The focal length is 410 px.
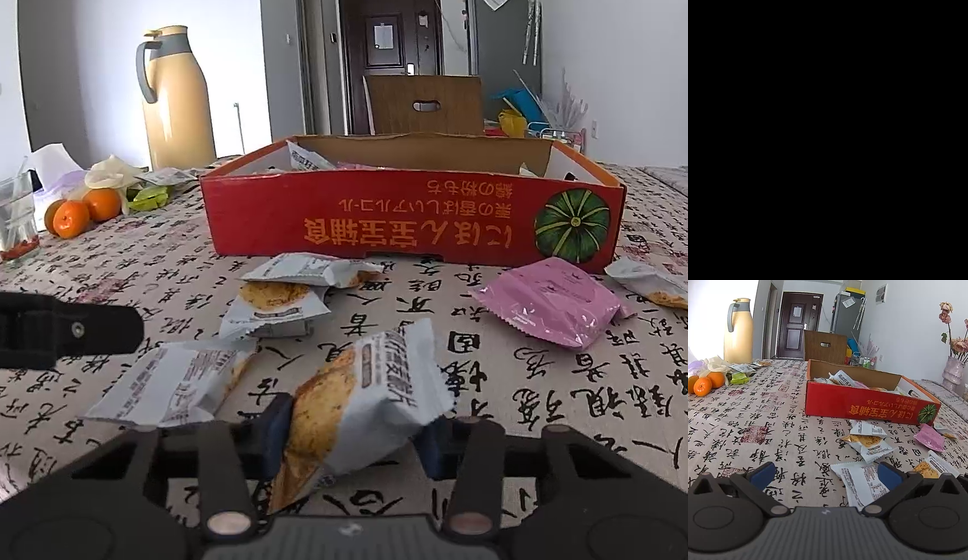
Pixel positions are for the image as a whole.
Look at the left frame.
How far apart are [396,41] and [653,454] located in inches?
197.24

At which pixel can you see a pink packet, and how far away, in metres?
(550, 308), 0.195 metres

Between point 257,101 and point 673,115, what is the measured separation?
2.553 metres

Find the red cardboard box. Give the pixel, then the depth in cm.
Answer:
[406, 228], 29.2 cm

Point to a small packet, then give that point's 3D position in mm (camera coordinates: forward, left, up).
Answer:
(661, 285), at (220, -216, 0)

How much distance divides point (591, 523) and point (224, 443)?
0.072m

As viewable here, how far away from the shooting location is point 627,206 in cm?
42.9

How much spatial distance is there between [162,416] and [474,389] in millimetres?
141

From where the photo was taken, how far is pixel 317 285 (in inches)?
9.08

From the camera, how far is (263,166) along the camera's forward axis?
16.57 inches

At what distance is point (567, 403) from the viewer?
16.2 cm

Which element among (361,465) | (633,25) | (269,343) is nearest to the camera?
(361,465)

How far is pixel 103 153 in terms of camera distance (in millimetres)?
3112

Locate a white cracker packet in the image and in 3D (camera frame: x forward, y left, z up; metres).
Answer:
[368, 388], at (0.113, -0.007, -0.030)

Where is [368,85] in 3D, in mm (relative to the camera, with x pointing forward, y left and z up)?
(1222, -74, 628)

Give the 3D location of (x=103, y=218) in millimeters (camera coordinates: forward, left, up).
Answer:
(502, 335, 89)

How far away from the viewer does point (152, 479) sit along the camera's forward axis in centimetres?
6.6

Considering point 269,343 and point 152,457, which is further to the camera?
point 269,343

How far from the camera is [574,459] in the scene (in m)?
0.072

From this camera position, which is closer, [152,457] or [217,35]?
[152,457]

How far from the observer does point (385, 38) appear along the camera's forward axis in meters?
4.216
